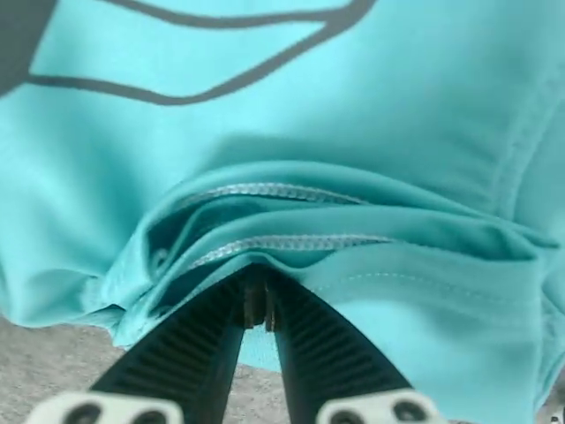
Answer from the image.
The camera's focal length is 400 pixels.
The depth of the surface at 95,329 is 159 mm.
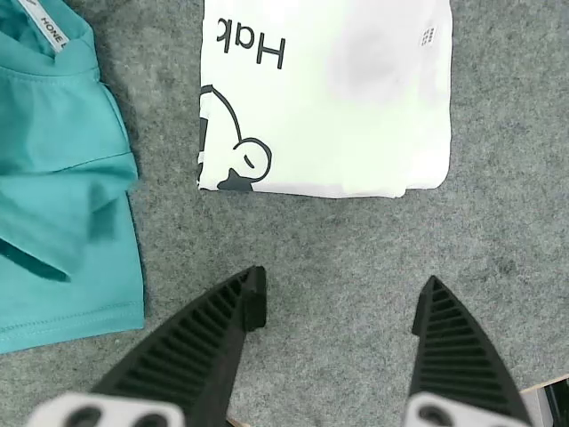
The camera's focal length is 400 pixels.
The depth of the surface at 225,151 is 246 mm.
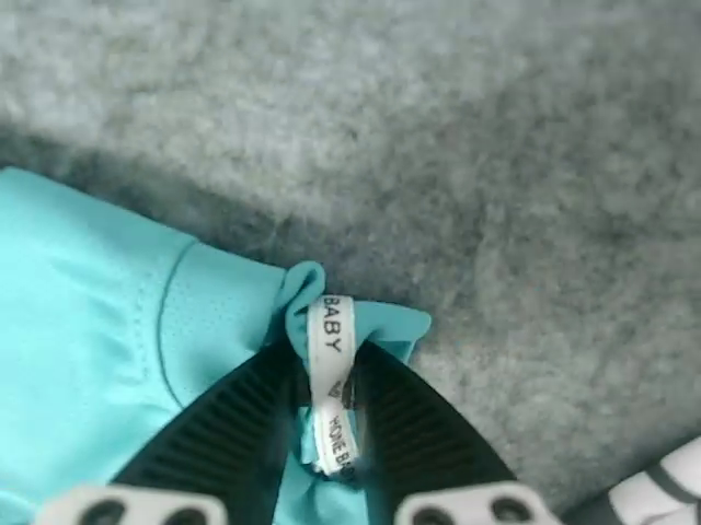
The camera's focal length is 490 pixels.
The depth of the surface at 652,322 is 116 mm.
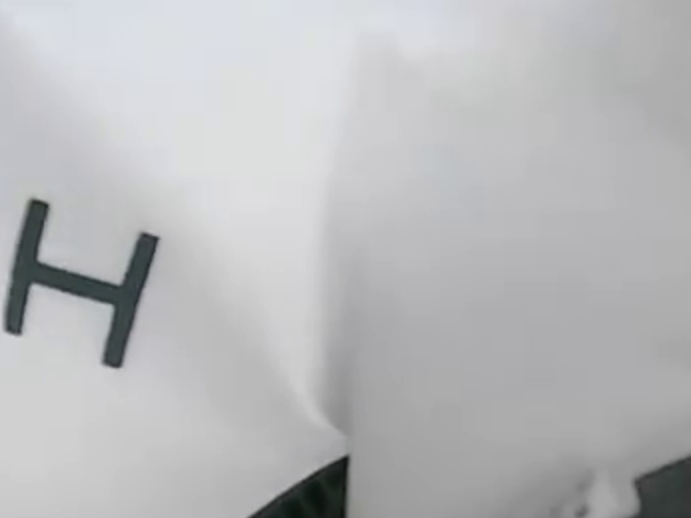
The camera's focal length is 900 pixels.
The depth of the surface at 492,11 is 123 mm.
